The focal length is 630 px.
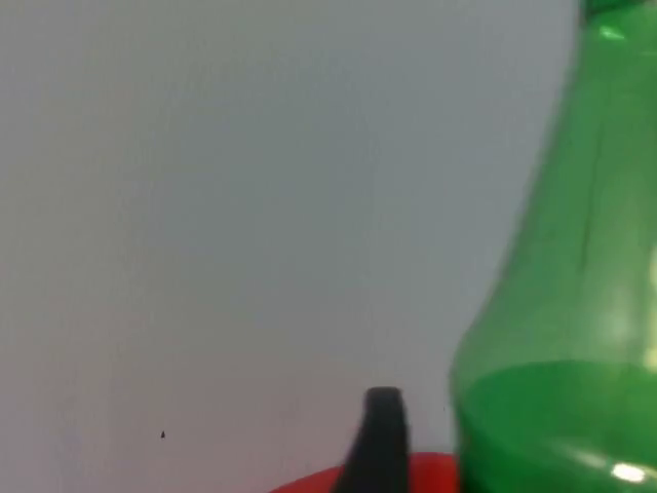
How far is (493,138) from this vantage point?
335 millimetres

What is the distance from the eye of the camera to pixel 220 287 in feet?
0.812

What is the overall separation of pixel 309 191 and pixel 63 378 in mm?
118

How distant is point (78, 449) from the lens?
224 mm

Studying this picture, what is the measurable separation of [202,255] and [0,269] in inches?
2.70

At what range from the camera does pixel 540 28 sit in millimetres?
340

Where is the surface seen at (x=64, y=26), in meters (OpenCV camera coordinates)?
(-0.083, -0.072, 0.197)

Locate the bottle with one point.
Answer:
(554, 358)

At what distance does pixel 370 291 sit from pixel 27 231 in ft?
0.509

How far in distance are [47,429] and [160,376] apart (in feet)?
0.136

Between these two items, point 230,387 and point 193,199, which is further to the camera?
point 230,387

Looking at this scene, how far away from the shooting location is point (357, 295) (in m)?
0.297

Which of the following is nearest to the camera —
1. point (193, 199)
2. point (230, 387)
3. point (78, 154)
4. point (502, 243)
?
point (78, 154)

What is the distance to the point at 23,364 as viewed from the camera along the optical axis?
0.207m

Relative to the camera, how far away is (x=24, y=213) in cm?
19.8

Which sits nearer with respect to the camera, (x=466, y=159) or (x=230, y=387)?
(x=230, y=387)

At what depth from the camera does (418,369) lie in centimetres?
33.8

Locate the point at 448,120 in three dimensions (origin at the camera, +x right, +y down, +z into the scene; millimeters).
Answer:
(57, -68, 311)
